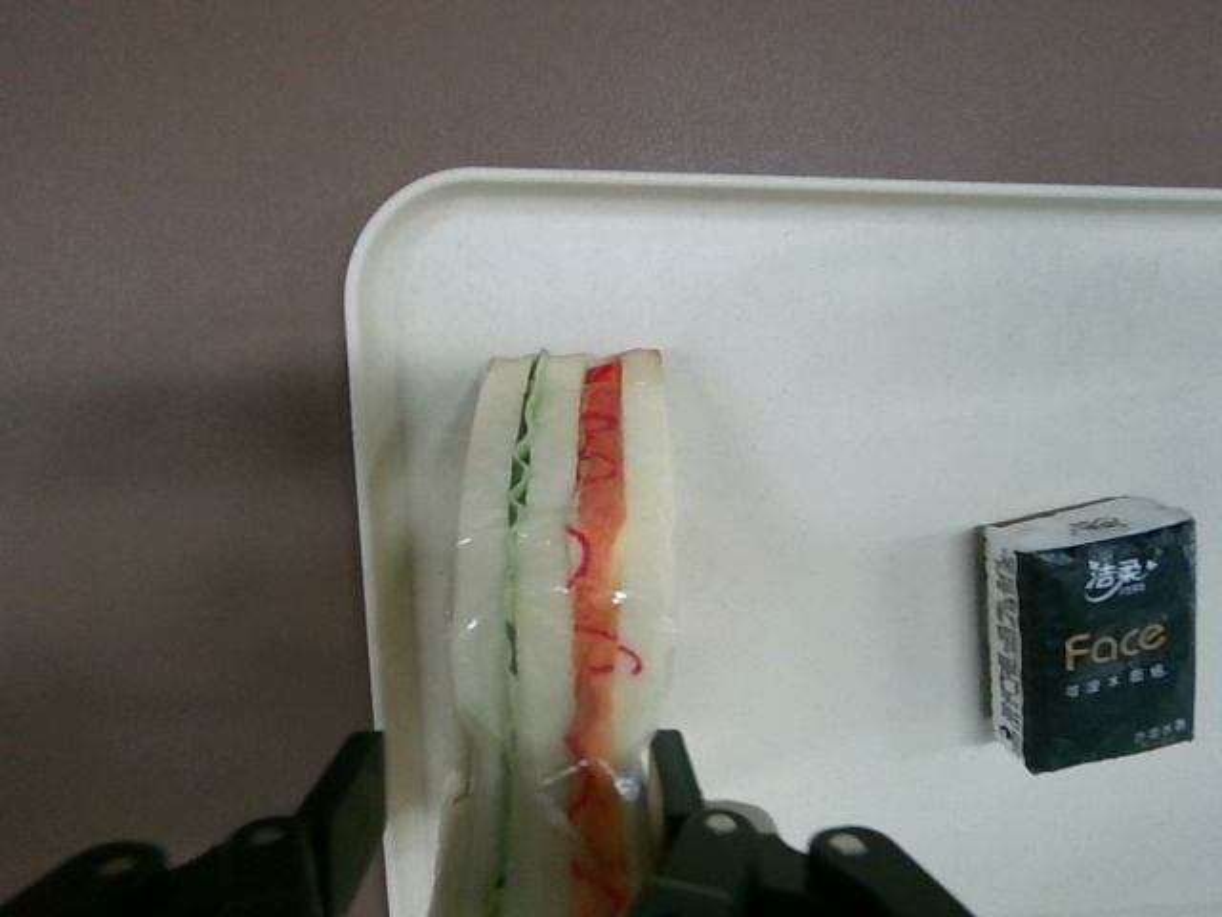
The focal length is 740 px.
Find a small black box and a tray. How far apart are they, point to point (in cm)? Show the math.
Small black box: pixel (1093, 583), depth ≈ 21.5 cm
Tray: pixel (909, 363), depth ≈ 22.0 cm
Difference in the image plane ≈ 8.3 cm
Depth difference = 22.0 − 21.5 = 0.5 cm
Total distance = √(difference in the image plane² + depth difference²) = √(8.3² + 0.5²) = 8.3 cm
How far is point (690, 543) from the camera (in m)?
0.222
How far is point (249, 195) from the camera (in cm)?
19.2
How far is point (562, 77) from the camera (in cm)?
19.5
